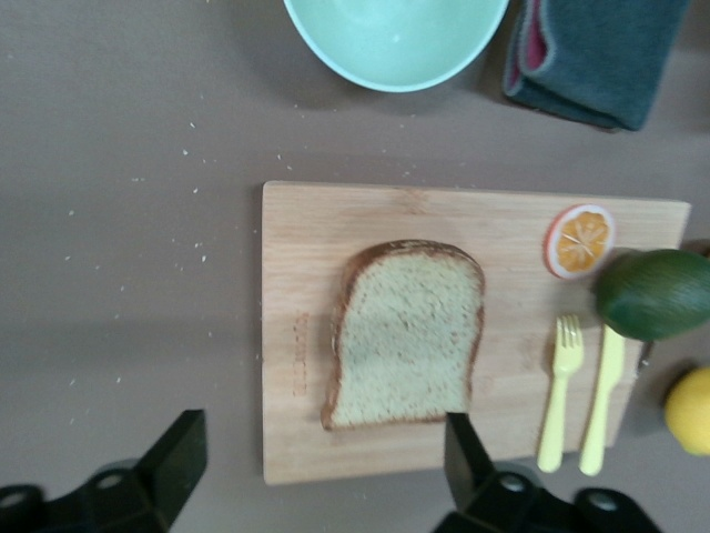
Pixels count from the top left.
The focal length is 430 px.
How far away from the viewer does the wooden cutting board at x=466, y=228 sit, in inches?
12.0 inches or so.

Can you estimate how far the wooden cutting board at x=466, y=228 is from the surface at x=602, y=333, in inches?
Best guess: 6.4 inches.

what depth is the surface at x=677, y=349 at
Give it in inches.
About 15.9 inches from the camera.

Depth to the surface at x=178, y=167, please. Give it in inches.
The camera is 10.4 inches from the surface at x=178, y=167.

